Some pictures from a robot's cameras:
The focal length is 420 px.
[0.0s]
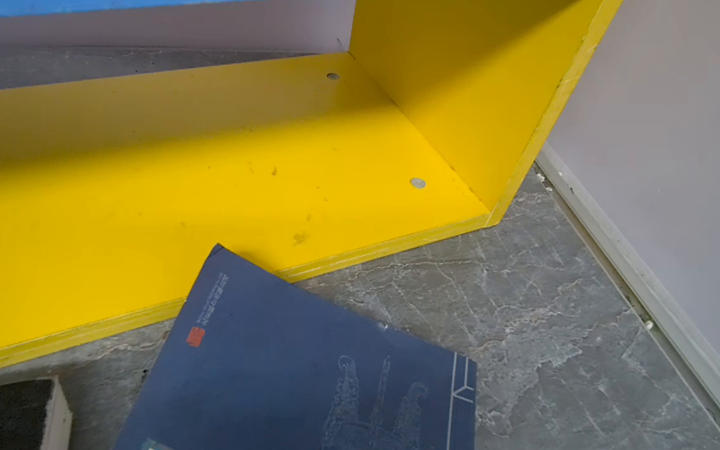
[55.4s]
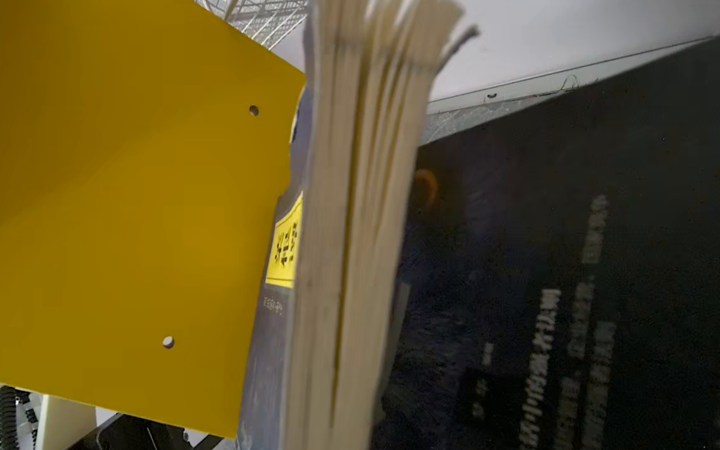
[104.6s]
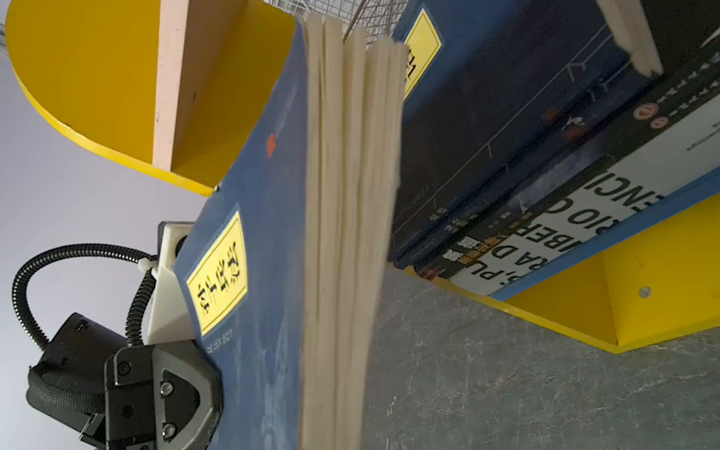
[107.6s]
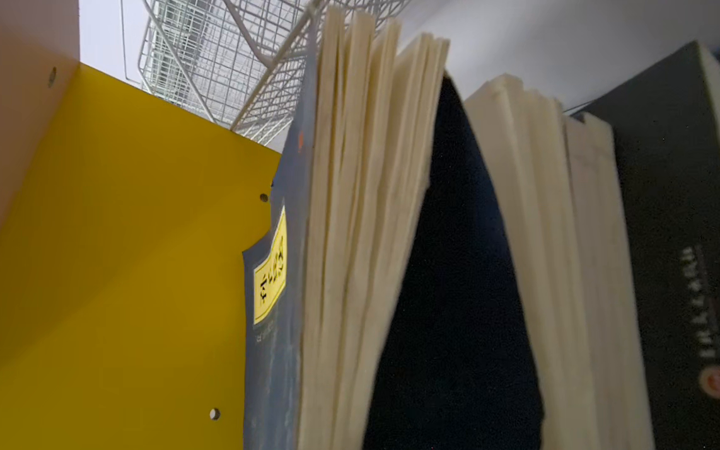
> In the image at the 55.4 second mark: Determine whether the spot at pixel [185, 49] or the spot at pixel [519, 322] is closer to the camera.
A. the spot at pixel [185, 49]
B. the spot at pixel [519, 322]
B
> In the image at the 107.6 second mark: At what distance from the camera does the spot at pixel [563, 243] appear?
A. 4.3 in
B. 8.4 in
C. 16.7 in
A
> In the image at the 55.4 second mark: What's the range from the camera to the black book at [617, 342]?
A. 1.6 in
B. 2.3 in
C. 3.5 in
C
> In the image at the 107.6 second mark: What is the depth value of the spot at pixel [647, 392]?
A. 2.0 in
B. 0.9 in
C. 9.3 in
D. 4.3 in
D
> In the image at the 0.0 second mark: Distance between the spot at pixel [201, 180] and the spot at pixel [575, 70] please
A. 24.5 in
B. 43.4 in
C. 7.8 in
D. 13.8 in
C
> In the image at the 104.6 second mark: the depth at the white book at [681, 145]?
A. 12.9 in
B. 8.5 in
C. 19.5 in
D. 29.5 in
B
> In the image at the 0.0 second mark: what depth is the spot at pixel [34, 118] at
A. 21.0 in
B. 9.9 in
B
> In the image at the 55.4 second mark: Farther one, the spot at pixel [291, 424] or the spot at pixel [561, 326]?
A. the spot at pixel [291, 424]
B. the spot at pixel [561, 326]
B
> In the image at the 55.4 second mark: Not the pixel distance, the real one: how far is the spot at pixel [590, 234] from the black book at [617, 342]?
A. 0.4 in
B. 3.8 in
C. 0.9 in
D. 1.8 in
C
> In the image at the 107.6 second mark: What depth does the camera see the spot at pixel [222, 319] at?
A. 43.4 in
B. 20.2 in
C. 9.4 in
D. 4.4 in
C
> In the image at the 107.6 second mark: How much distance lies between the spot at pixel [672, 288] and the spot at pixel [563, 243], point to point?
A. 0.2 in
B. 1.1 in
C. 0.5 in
B
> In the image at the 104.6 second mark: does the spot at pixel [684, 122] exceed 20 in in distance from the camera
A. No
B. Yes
A
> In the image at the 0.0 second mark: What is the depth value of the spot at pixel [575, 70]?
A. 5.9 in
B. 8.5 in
B
